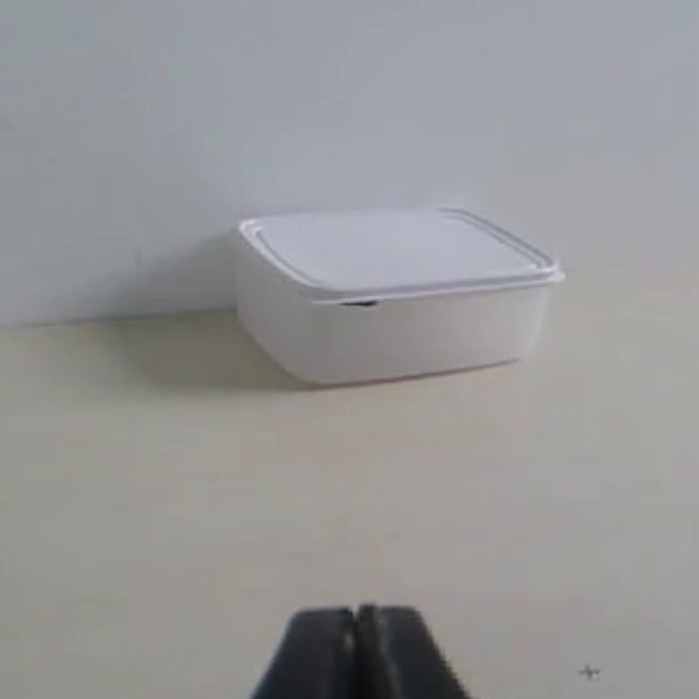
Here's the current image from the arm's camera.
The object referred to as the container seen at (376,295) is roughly 19.3 centimetres long.
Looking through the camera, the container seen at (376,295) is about 62.7 centimetres away.
